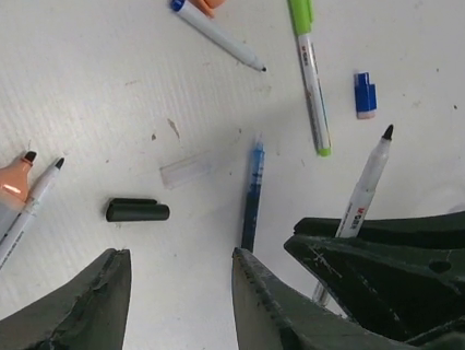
After a quarter turn clockwise, is the blue pen @ [258, 154] above or below the thin white pen @ [180, 4]? Below
Suppose something hits the blue cap @ [365, 91] on the side opposite the blue pen @ [258, 154]. Does the blue cap @ [365, 91] move left or right in the image? Left
A sideways reach starts at the blue cap @ [365, 91] and ends at the thin white pen @ [180, 4]. Which image direction is that, right or left? Left
